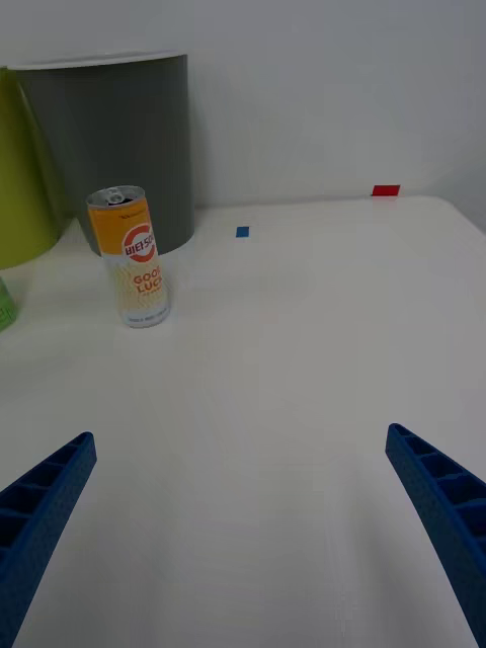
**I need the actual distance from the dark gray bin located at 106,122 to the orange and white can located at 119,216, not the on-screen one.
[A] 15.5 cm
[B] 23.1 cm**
A

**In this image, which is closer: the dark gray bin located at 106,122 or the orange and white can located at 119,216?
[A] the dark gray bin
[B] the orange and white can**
B

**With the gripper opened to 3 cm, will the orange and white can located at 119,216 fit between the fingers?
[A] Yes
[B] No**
B

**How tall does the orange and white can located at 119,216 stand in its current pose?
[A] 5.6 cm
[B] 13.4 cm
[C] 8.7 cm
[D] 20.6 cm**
B

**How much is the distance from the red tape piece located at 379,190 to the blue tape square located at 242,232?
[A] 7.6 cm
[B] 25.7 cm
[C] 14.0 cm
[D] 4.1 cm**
B

